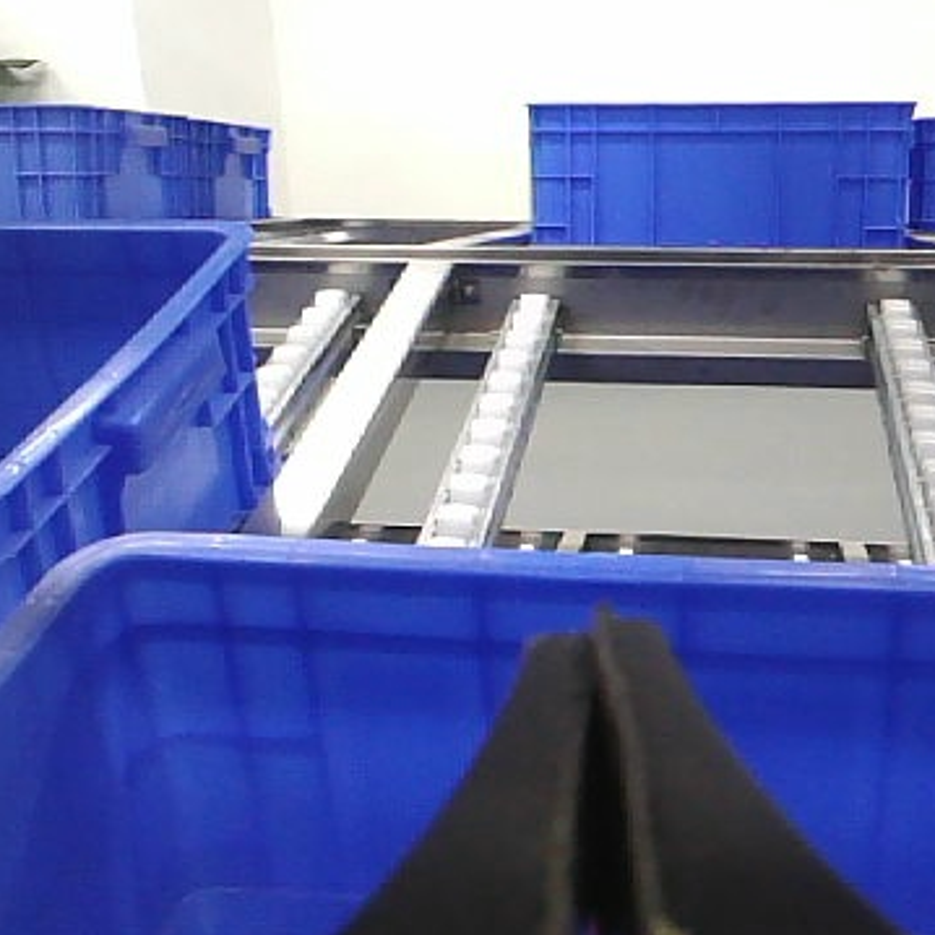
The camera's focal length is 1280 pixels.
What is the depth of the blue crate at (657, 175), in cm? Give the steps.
Physical span ≈ 41.9 cm
Opposite edges: (532, 175), (905, 175)
Span in the image = 905 - 532 = 373 px
Depth = focal length · physical span / span in the image = 1280 · 41.9 / 373 = 143.8 cm
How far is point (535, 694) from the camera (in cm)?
9.9
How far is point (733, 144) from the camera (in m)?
1.444
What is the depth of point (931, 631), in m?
0.424
